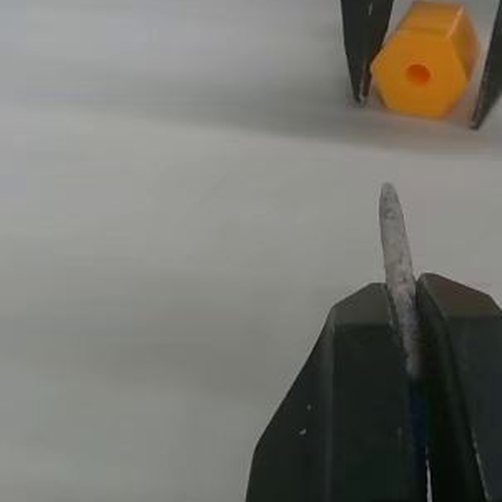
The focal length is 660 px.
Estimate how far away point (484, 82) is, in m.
0.204
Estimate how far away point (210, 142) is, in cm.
20.0
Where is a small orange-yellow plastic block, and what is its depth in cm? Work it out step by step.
Position in the image: (421, 70)
Edges: (395, 111), (463, 8)
Span in the image = sqrt((463 - 395)^2 + (111 - 8)^2) = 123 px
Physical span ≈ 4.0 cm
Depth = focal length * physical span / span in the image = 660 * 4.0 / 123 = 21.5 cm
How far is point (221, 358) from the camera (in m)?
0.133
